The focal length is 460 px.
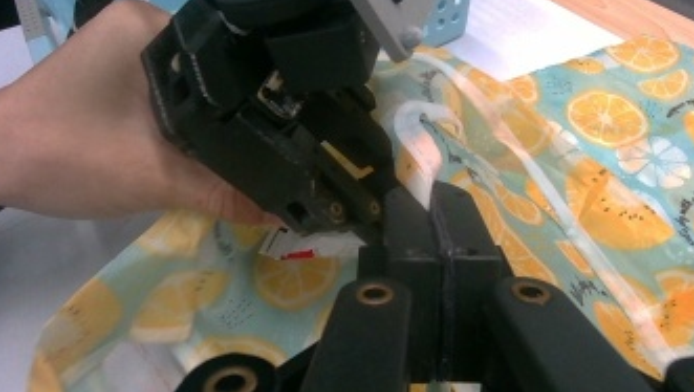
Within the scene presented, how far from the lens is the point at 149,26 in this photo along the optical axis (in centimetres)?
16.3

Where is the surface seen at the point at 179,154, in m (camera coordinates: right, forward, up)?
(-0.062, 0.174, 0.016)

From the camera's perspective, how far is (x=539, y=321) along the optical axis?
6.3 cm

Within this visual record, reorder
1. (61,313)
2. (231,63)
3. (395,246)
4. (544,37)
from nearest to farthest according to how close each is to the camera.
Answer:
(395,246) < (231,63) < (61,313) < (544,37)

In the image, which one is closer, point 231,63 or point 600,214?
point 231,63

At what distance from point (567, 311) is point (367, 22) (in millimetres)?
89

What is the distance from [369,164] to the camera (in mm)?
205

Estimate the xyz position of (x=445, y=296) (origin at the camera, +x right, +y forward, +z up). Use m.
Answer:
(0.017, 0.079, -0.018)

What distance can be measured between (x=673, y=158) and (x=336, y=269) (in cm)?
21.1

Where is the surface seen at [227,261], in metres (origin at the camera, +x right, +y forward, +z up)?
(-0.059, 0.234, -0.033)

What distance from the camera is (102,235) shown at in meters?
0.283

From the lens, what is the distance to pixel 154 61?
0.145 meters

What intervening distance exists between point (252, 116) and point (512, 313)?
10.6 centimetres

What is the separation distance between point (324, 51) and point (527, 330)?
100mm

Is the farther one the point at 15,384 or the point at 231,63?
the point at 15,384

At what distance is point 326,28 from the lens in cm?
12.8

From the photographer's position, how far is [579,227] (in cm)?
22.9

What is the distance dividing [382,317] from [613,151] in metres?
0.261

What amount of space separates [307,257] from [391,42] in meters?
0.143

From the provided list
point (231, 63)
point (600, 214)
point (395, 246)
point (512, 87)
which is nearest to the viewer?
point (395, 246)

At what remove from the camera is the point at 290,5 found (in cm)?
12.5

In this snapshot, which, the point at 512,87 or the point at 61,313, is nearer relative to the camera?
the point at 61,313

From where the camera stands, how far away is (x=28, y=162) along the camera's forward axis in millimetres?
175
